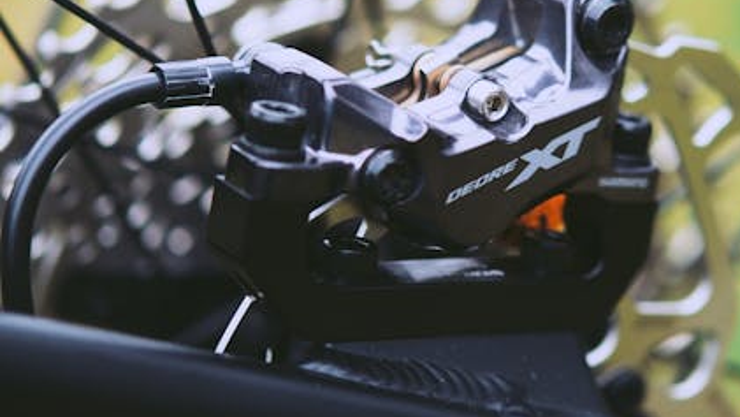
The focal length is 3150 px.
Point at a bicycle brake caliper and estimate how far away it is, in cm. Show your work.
Location: (452, 168)
Edges: (241, 277), (621, 80)
Size in pixels = √((621 - 241)² + (277 - 80)²) = 428 px
True size ≈ 7.9 cm
Distance from the camera = focal length × true size / size in pixels = 3150 × 7.9 / 428 = 58.1 cm
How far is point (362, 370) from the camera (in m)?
0.578
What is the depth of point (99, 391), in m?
0.529
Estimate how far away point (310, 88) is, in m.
0.557
